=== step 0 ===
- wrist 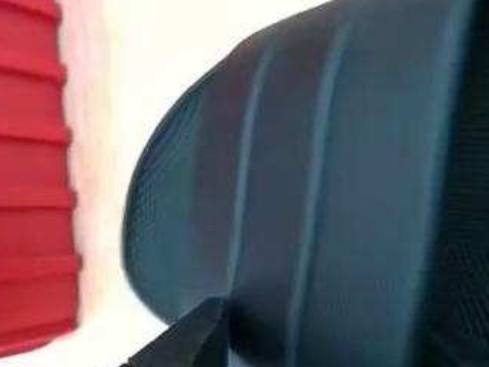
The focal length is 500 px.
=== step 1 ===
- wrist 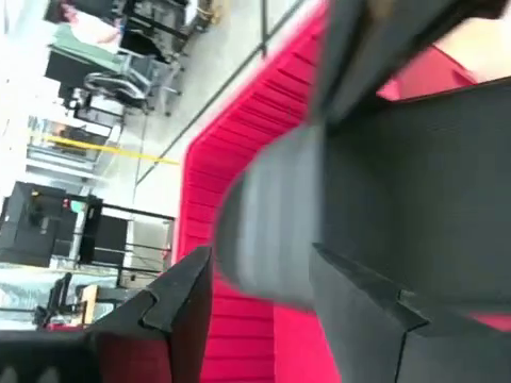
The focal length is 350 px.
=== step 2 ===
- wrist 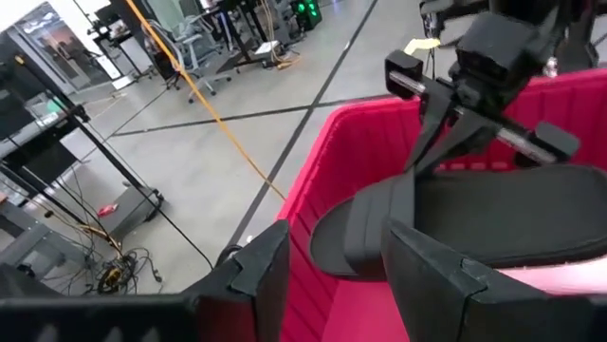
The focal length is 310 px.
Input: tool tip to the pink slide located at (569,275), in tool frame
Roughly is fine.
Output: 30 centimetres to the right; 18 centimetres down; 20 centimetres forward.
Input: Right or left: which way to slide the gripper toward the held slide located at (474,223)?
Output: Right.
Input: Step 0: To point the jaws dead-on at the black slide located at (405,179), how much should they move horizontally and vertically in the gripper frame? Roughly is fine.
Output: 1 centimetre to the right; 3 centimetres up.
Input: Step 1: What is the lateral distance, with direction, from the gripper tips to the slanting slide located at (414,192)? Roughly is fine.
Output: 6 centimetres to the right.
